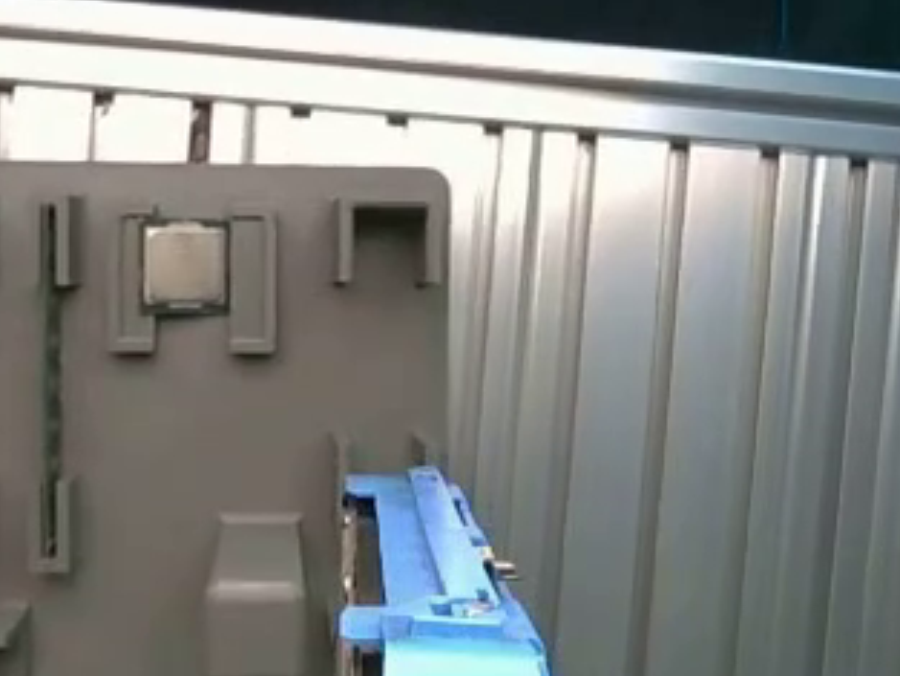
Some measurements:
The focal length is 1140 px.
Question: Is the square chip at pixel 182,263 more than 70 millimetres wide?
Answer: no

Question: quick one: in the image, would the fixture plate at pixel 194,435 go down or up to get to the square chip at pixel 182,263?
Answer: up

